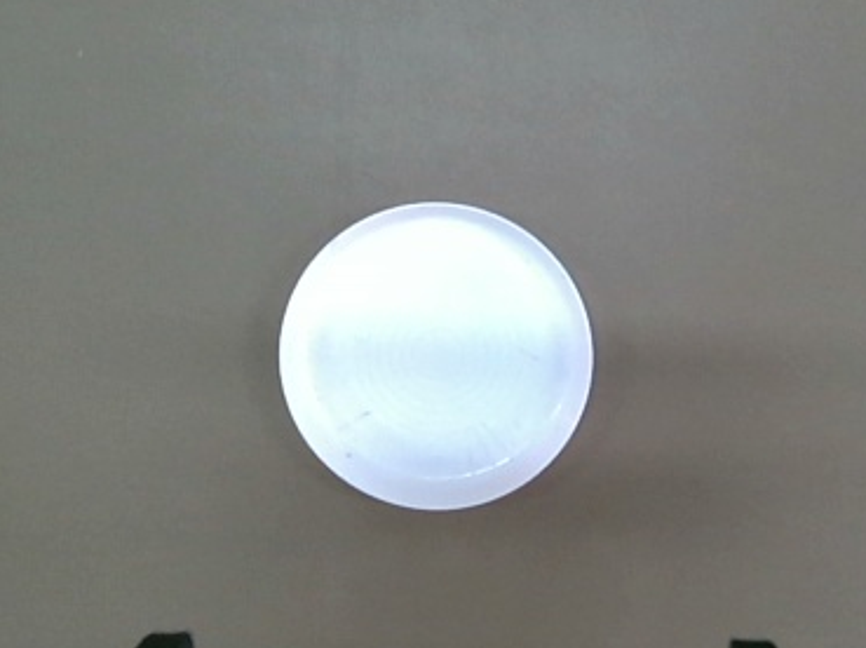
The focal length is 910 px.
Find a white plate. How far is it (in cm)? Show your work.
Position in the image: (435, 358)
Endpoints: (327, 466), (546, 246)
Size in pixels = √((546 - 327)² + (466 - 246)²) = 310 px
True size ≈ 18.7 cm
Depth = focal length · true size / size in pixels = 910 · 18.7 / 310 = 54.9 cm
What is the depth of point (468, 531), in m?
0.573
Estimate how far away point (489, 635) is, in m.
0.582
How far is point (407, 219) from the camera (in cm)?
53.6
